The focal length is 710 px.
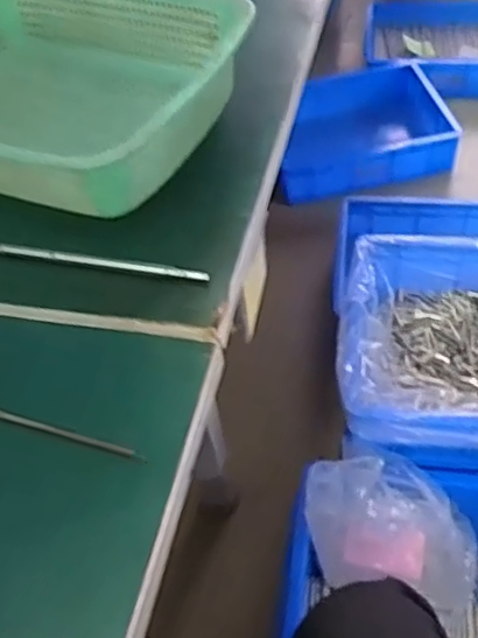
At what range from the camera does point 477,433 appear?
0.846m

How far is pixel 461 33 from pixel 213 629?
4.569ft

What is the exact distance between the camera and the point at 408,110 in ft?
5.360

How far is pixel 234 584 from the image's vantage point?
3.549 ft

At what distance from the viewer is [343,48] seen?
203.5 centimetres

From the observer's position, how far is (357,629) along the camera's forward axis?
553 mm

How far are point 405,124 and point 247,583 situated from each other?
1085 millimetres

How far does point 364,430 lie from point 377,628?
1.175 ft

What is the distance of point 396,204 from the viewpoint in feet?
4.377

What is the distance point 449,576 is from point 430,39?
128.1 cm

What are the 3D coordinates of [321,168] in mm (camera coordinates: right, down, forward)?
(165, -302, 1372)

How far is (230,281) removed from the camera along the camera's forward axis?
454 millimetres

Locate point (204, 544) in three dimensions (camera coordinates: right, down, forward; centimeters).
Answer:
(-4.6, 32.1, 109.4)

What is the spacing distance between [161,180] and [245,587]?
0.768 metres

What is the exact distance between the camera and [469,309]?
3.350 feet

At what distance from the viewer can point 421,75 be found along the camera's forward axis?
1521 millimetres

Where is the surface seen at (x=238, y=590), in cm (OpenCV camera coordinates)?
(0.3, 38.2, 108.0)

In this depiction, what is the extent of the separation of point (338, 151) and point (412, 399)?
2.055 ft

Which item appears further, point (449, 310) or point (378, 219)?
point (378, 219)
